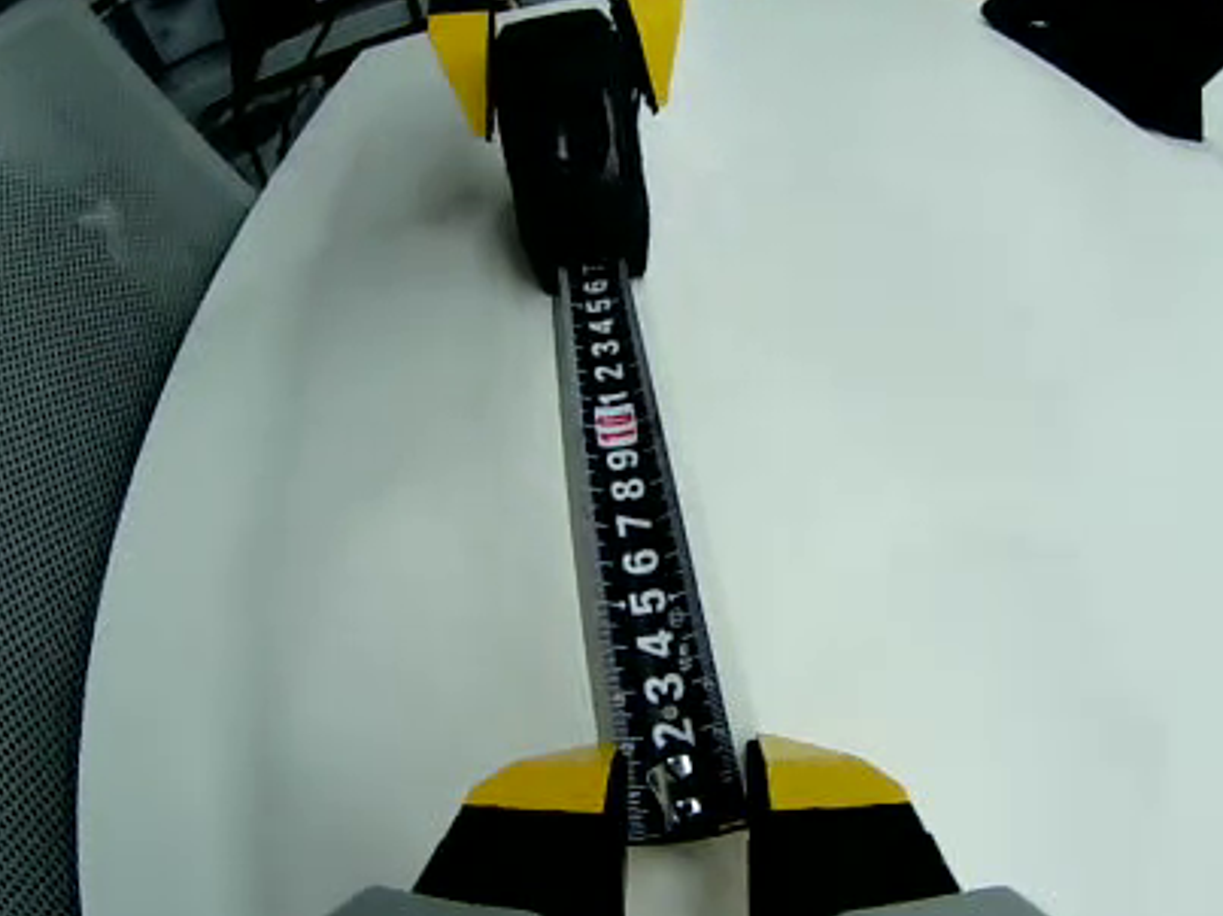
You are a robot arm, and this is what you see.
Quick one: is the rigid black tape measure under 1 centimeter wide?
Answer:
no
